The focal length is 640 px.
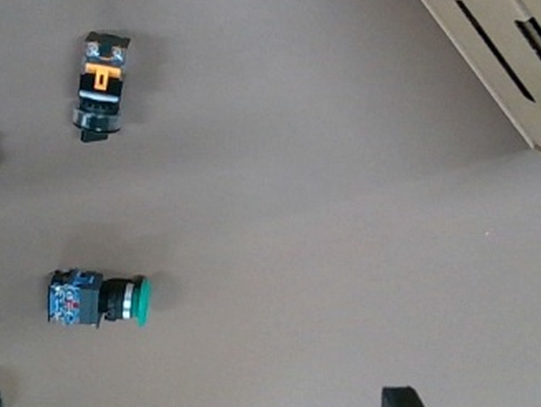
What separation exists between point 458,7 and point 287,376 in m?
0.351

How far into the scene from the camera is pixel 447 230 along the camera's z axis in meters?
0.552

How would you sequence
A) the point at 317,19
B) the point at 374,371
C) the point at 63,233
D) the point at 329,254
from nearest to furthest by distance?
the point at 317,19
the point at 63,233
the point at 329,254
the point at 374,371

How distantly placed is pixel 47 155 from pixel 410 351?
361mm

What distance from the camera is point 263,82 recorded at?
1.578 ft

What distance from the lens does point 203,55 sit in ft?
1.532

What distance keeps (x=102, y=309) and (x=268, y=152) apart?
18.3 cm

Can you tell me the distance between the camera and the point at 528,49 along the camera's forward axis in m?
0.348

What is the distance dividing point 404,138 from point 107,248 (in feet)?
0.833

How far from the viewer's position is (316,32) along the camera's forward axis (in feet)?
1.546

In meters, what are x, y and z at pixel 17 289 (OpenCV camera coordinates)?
(-0.209, 0.071, 0.523)

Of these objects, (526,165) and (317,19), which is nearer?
(317,19)

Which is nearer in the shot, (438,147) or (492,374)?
(438,147)

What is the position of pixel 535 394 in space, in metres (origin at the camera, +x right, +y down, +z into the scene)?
(0.252, 0.181, 0.635)

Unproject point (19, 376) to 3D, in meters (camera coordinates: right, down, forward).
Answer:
(-0.219, 0.150, 0.555)

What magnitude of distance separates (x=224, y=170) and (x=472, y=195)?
207mm

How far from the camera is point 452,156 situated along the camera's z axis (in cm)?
52.5

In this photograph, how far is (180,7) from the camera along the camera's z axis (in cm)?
45.1

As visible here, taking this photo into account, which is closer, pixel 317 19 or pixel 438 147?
pixel 317 19

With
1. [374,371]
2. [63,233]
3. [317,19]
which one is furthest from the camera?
[374,371]

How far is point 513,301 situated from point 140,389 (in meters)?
0.342

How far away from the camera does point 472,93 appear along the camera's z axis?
50.6 centimetres

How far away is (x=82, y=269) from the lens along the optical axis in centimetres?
52.3
